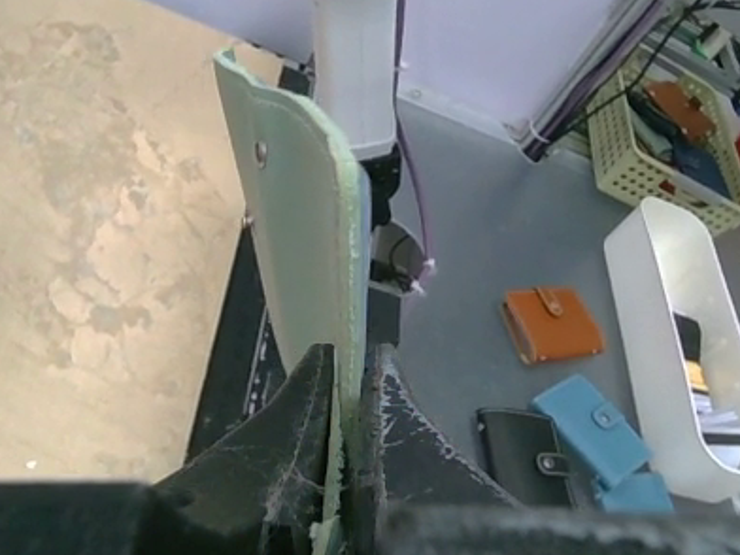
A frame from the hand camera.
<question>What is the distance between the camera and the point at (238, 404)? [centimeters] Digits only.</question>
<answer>58.8</answer>
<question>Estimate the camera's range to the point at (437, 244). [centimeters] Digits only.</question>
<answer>77.6</answer>
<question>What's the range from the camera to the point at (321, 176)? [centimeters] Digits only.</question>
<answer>13.9</answer>
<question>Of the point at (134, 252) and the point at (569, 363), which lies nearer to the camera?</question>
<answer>point at (134, 252)</answer>
